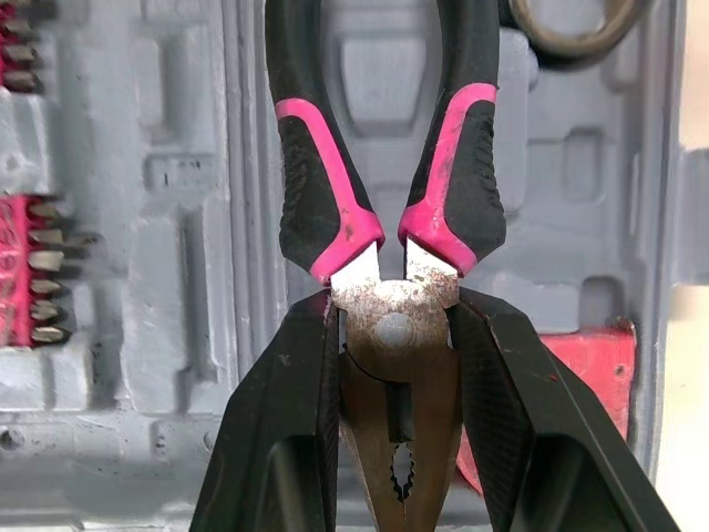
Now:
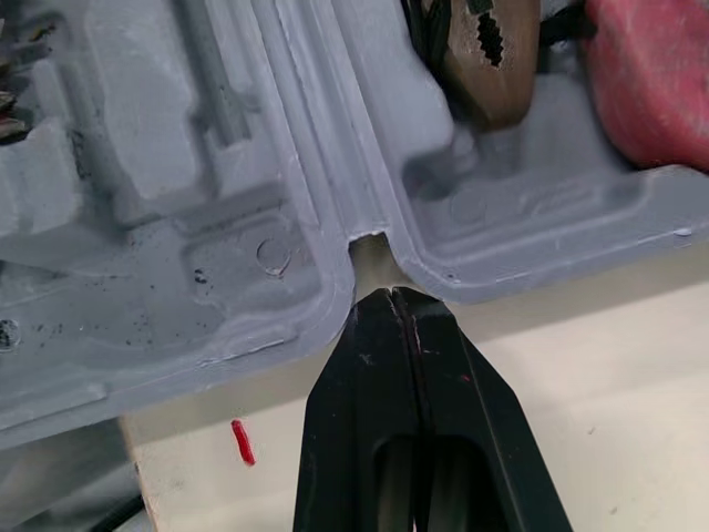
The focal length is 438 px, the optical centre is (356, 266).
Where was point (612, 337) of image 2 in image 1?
out of view
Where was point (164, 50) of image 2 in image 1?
[170, 318]
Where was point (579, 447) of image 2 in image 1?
out of view
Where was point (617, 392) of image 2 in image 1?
out of view
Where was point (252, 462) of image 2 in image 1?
out of view
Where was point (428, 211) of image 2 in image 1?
hidden
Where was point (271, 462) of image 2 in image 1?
out of view
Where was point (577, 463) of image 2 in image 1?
out of view
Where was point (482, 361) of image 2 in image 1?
on the gripper
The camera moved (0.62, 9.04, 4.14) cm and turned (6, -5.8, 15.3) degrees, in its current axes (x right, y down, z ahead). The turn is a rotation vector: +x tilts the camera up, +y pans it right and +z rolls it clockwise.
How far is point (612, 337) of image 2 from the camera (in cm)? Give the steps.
Match in image 1: out of view, so can't triangulate
Depth ≈ 9.9 cm
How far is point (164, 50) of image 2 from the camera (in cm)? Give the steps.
Match in image 1: (170, 318)
Lens distortion: small
Corrected for the turn = (170, 318) rotated by (-6, 5.8, -15.3) degrees = (242, 403)
Shift in y = 403 − 50 = 353 px
Pixels from centre = 403 − 266 = 137 px
Depth = (focal length × move down − pixels from centre × move ahead) / shift = (438 × 9.04 − 137 × 4.14) / 353 = (3959.52 − 567.18) / 353 = 3392.34 / 353 = 9.6 cm
